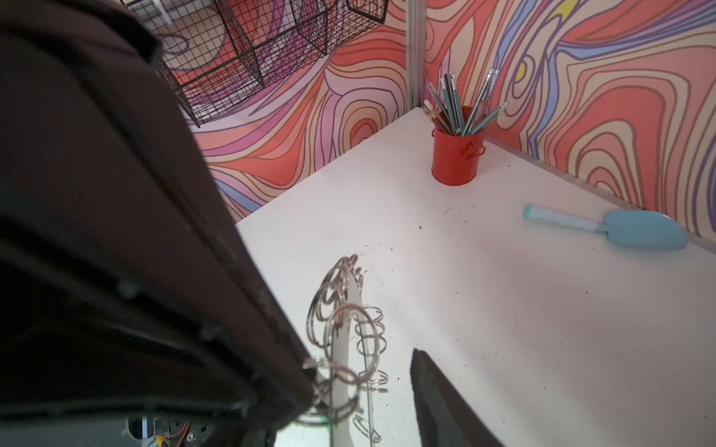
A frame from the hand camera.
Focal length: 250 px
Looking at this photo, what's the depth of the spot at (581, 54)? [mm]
approx. 409 mm
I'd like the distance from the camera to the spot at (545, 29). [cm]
approx. 43.2 cm
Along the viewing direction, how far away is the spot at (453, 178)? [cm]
approx. 51.8 cm
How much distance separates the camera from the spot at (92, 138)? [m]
approx. 0.037 m
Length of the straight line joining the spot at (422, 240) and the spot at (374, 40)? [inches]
approx. 18.3 in
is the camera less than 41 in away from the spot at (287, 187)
yes
